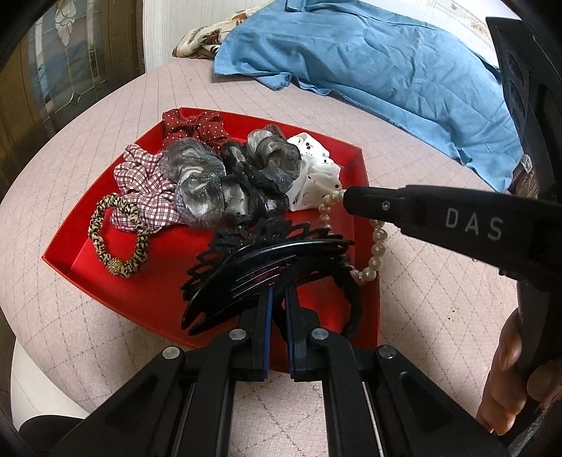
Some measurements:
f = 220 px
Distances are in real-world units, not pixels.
The distance of pixel [300, 287] from pixel [384, 152] is about 0.282m.
The distance of pixel [203, 119] from pixel [443, 296] is about 0.325m.
The distance of pixel [431, 302] from pixel [299, 188] is about 0.167m.
Seen from the camera, pixel [300, 287] lies at a depth of 0.152m.
The depth of pixel [443, 296] is 0.169m.
Between pixel [248, 156] and pixel [384, 152], the nearer to the camera turns out to be pixel [248, 156].
The estimated depth of pixel [203, 119] from the camera is 0.210m.
Pixel [299, 188] lies at roughly 0.176m from the camera.
